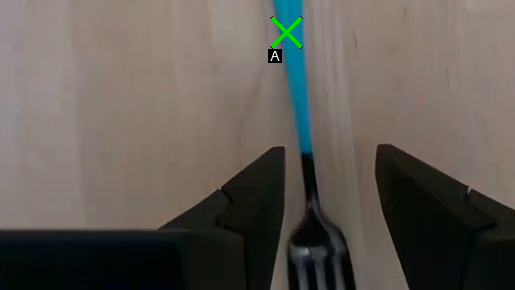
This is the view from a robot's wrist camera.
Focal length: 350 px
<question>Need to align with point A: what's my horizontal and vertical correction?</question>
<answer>1.4 centimeters left; 3.5 centimeters up.</answer>
